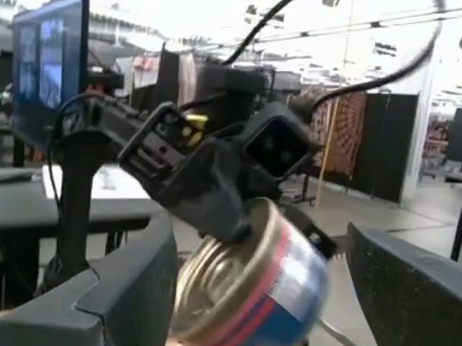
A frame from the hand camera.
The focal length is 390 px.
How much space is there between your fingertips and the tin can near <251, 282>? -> 8.9 centimetres
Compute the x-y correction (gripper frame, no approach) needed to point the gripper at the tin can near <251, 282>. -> left by 0.1 centimetres; down by 6.3 centimetres
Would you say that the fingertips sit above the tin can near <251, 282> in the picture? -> yes
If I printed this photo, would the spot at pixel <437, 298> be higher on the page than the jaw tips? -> no
